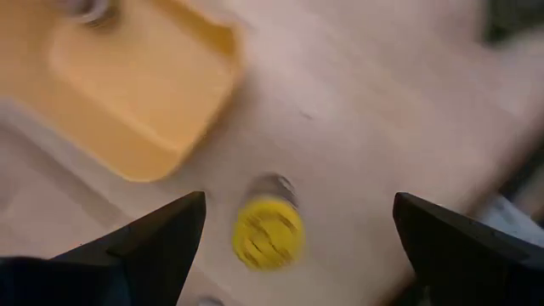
<question>The yellow-lidded jar @ (268, 234) and point (227, 181): which one is nearer to the camera?</question>
<answer>the yellow-lidded jar @ (268, 234)</answer>
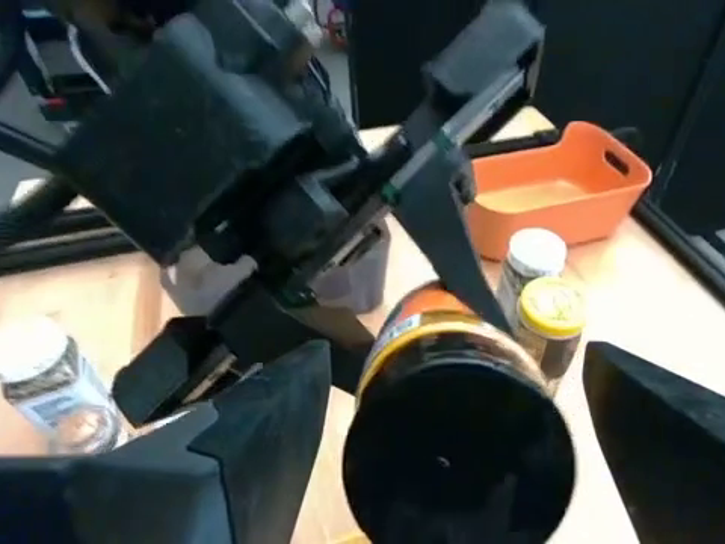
<question>Point (663, 80) and point (496, 461): which one is nearer to the camera?</question>
<answer>point (496, 461)</answer>
